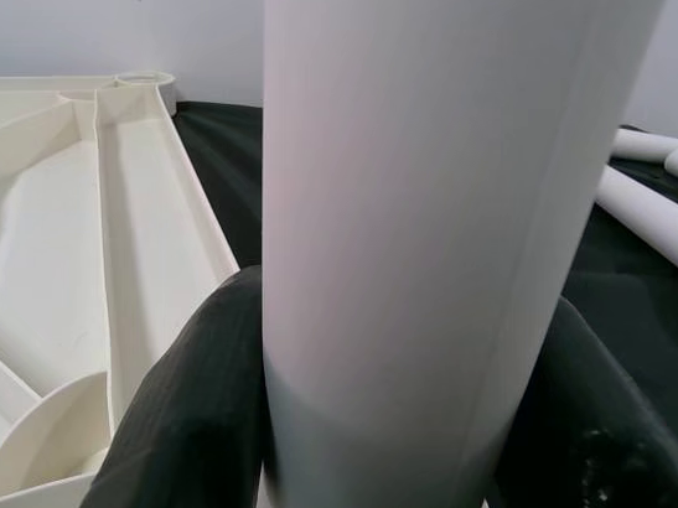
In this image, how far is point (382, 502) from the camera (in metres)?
0.061

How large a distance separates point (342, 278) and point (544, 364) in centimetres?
2.8

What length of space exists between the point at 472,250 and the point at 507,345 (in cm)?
1.2

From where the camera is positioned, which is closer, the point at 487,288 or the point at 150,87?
the point at 487,288

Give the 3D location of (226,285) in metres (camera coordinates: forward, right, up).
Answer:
(0.073, -0.016, -0.005)

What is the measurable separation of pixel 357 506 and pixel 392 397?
0.016m

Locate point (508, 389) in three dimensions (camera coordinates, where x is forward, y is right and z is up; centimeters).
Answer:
(5.9, 2.0, -1.6)

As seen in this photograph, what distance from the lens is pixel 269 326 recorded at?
6.2 centimetres

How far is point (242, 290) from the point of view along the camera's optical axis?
7.0 centimetres

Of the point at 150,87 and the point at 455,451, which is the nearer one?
the point at 455,451

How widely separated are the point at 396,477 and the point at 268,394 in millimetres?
19

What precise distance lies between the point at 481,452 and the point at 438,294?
2.3 cm

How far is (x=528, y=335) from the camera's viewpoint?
5.7 cm

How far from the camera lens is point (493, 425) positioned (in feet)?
0.200

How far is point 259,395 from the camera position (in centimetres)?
6.4

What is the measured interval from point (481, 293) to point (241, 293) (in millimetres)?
33

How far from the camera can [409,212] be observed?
5.2 cm

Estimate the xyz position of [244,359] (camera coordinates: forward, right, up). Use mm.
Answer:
(63, -12, -13)

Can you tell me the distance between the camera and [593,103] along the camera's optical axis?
54 mm

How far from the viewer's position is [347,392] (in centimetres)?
5.7
